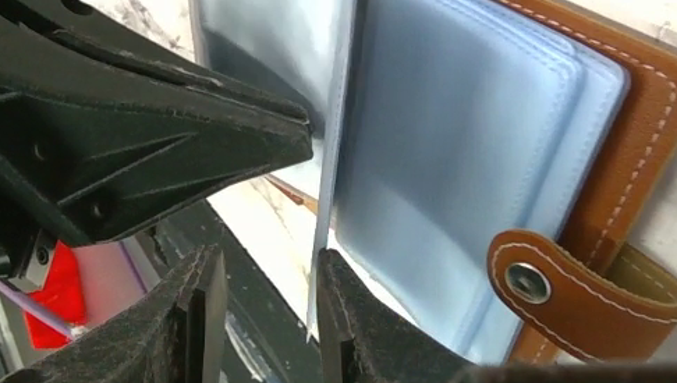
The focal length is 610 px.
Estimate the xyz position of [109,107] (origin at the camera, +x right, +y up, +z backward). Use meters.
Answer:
(-0.062, 0.022, -0.158)

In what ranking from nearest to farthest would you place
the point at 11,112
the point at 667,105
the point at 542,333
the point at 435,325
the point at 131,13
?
the point at 667,105
the point at 542,333
the point at 11,112
the point at 435,325
the point at 131,13

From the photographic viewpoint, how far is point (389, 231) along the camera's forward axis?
0.607 ft

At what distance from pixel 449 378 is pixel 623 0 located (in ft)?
0.27

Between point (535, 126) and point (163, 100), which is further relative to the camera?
point (163, 100)

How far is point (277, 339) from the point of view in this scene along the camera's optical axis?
30.0 cm

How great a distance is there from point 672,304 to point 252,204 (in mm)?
186

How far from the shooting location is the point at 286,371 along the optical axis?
30.6cm

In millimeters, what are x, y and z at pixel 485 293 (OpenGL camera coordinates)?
(37, -26, -156)

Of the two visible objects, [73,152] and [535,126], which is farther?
[73,152]

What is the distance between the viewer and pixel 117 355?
0.08 meters

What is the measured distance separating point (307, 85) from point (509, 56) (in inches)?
2.88

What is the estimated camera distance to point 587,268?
0.12 m

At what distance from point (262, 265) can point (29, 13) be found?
0.16 meters

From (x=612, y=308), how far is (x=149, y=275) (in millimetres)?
396

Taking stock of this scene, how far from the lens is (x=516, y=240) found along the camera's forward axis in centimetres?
12.4

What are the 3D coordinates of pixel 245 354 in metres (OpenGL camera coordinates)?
(-0.052, -0.090, -0.334)

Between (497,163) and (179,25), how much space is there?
0.623 feet

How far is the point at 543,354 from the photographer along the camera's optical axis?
0.15 metres

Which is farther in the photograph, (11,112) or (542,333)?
(11,112)

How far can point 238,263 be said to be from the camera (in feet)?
1.03

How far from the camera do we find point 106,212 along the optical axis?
191mm

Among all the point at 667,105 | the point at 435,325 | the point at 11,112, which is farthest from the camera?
the point at 435,325
